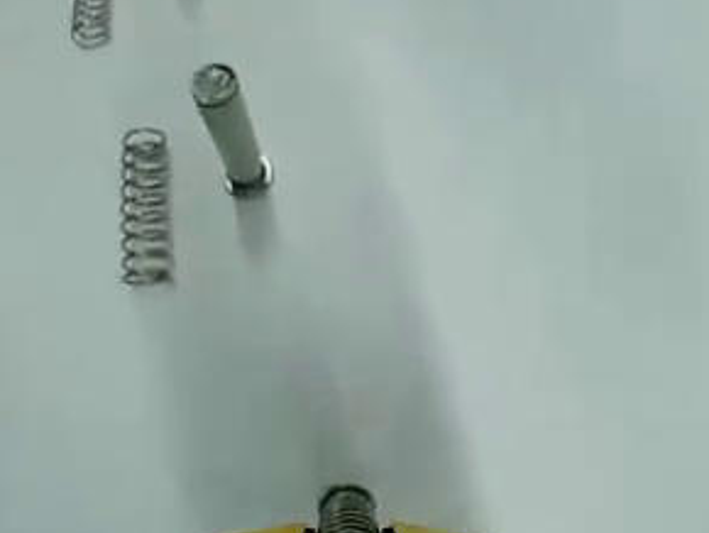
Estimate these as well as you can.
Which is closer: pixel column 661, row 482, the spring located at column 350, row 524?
The spring located at column 350, row 524
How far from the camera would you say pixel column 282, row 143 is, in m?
Approximately 0.172 m
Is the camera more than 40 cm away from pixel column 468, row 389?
No
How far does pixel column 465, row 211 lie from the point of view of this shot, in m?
Approximately 0.169 m
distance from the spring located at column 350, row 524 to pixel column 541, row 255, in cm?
Approximately 10.5 cm
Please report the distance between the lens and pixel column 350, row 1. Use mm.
Approximately 191 mm
